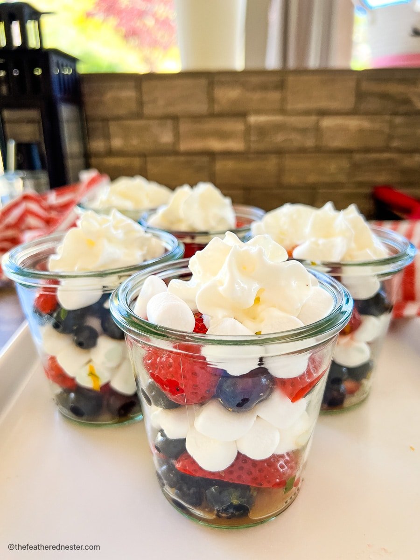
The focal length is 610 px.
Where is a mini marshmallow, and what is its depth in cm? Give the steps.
Position in the image: (223, 422)
Edge pixels: (195, 419), (252, 425)
Size in pixels = √((252 − 195)² + (425 − 419)²) = 57 px
Physical size ≈ 1.9 cm
Distance = focal length × physical size / size in pixels = 610 × 1.9 / 57 = 20.3 cm
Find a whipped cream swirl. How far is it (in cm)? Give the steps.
Position in the image: (322, 233)
Edge pixels: (255, 222), (383, 246)
Size in pixels = √((383 − 255)² + (246 − 222)²) = 130 px
Physical size ≈ 6.5 cm
Distance = focal length × physical size / size in pixels = 610 × 6.5 / 130 = 30.5 cm
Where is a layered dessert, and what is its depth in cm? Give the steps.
Position in the image: (232, 375)
Edge pixels: (225, 525), (234, 234)
Size in pixels = √((234 − 225)² + (525 − 234)²) = 291 px
Physical size ≈ 10.4 cm
Distance = focal length × physical size / size in pixels = 610 × 10.4 / 291 = 21.8 cm
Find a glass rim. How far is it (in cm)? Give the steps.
Position in the image: (192, 338)
Edge pixels: (109, 307), (348, 319)
Size in pixels = √((348 − 109)² + (319 − 307)²) = 239 px
Physical size ≈ 8.4 cm
Distance = focal length × physical size / size in pixels = 610 × 8.4 / 239 = 21.4 cm
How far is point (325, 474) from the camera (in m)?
0.248
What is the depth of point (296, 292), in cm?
22.5
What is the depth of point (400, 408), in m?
0.289
